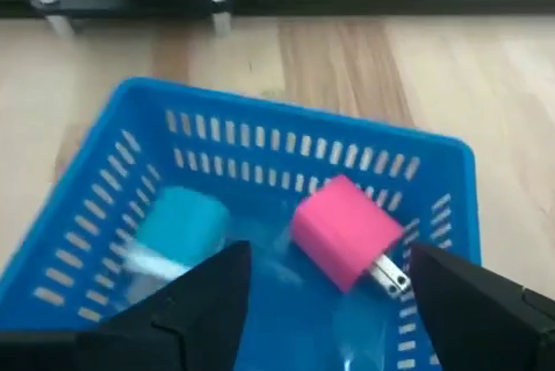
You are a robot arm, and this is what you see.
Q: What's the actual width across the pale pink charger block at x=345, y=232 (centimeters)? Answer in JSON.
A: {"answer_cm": 3.8}
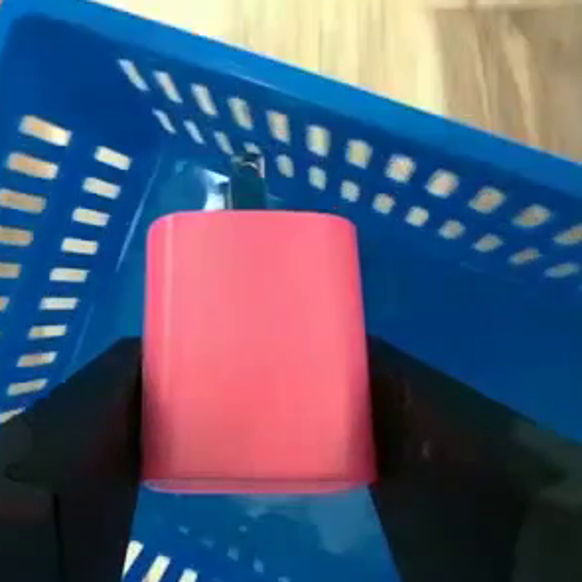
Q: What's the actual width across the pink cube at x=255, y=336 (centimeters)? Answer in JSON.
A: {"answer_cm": 3.1}
